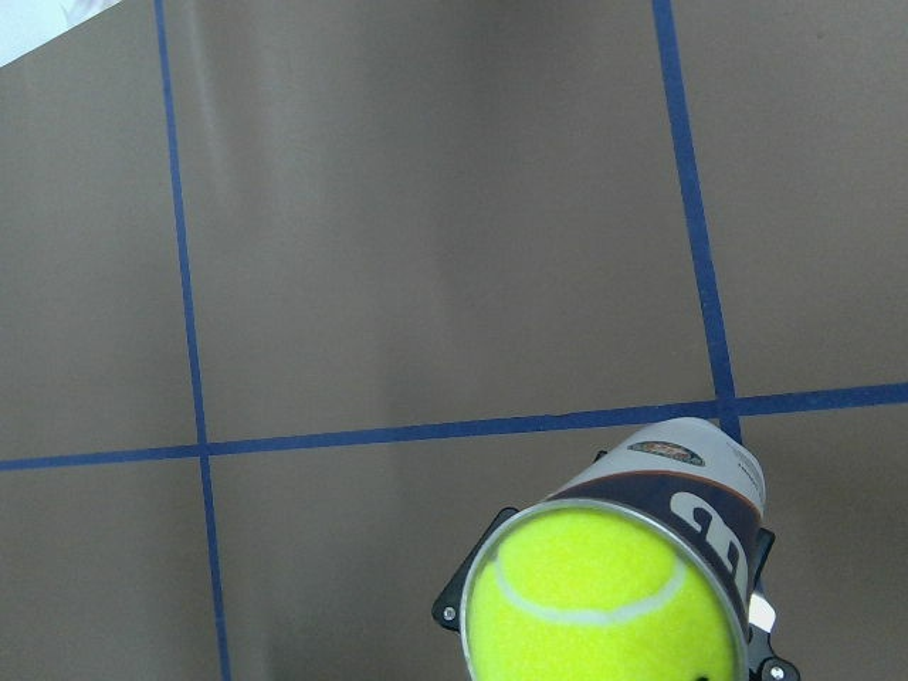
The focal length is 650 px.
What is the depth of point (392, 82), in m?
0.45
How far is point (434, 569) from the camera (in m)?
0.44
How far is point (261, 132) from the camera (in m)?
0.51
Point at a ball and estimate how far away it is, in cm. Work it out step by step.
Pixel: (590, 580)
Endpoints: (464, 593), (715, 593)
Size in pixels = 715 − 464 = 251 px
Actual size ≈ 6.0 cm
Depth = focal length × actual size / size in pixels = 650 × 6.0 / 251 = 15.5 cm
